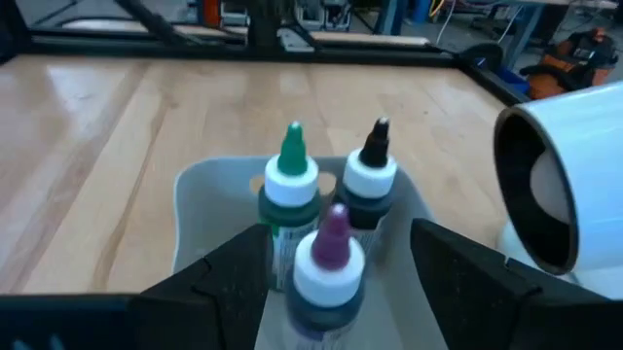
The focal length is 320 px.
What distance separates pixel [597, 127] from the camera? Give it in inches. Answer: 6.2 inches
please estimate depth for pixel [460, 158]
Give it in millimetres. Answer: 366 millimetres
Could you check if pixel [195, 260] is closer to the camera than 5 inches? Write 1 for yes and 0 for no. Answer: 0
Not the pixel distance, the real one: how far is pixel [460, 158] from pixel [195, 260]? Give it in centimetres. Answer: 30.7 centimetres
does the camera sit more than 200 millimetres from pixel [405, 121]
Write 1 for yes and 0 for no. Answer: 1
